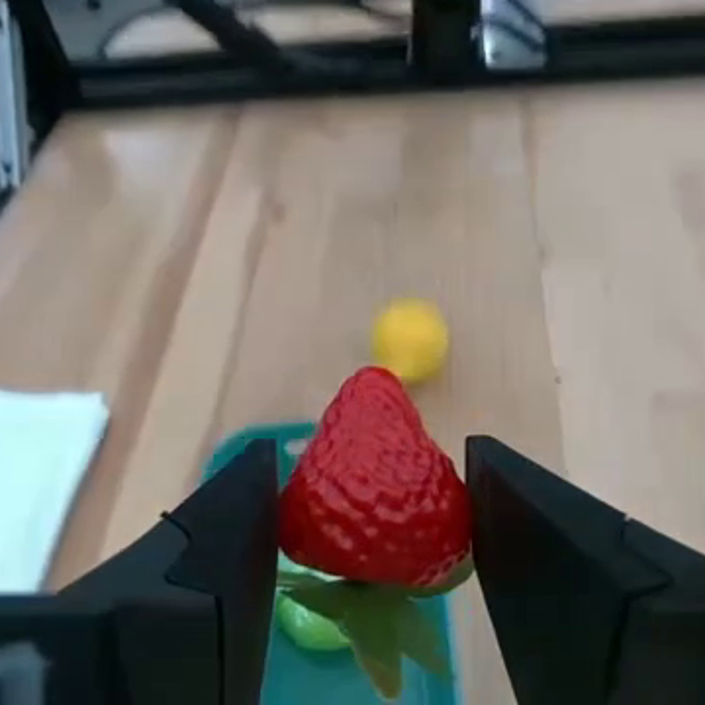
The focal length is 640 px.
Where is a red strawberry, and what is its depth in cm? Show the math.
Position in the image: (375, 527)
Endpoints: (306, 449), (469, 530)
Apparent span = sqrt((469 - 306)^2 + (530 - 449)^2) = 182 px
Real span: about 2.7 cm
Distance from the camera = focal length * real span / apparent span = 640 * 2.7 / 182 = 9.5 cm
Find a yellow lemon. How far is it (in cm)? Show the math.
Position in the image: (410, 329)
Endpoints: (410, 300), (410, 382)
Apparent span = 382 - 300 = 82 px
Real span: about 4.5 cm
Distance from the camera = focal length * real span / apparent span = 640 * 4.5 / 82 = 35.1 cm
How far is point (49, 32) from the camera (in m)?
0.54
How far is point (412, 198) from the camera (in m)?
0.45
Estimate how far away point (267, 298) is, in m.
0.41
